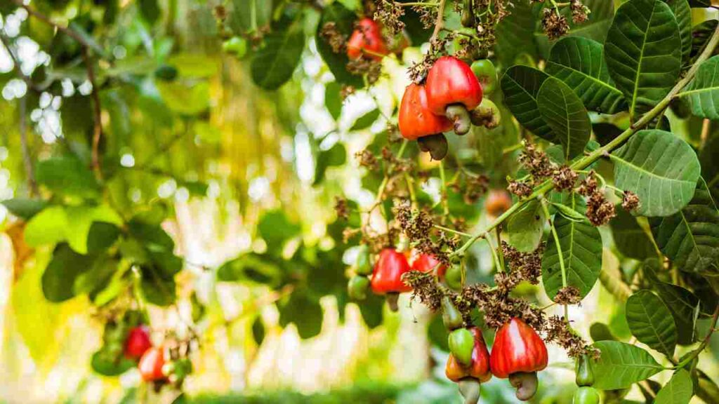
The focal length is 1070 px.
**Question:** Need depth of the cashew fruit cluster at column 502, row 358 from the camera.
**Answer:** 118.6cm.

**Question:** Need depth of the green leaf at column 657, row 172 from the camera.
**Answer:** 116.3cm.

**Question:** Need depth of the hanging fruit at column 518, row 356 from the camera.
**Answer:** 117.6cm.

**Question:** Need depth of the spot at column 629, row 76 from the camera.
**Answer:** 126.3cm.

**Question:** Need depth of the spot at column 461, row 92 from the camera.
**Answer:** 117.0cm.

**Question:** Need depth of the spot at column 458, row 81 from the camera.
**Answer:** 117.0cm.

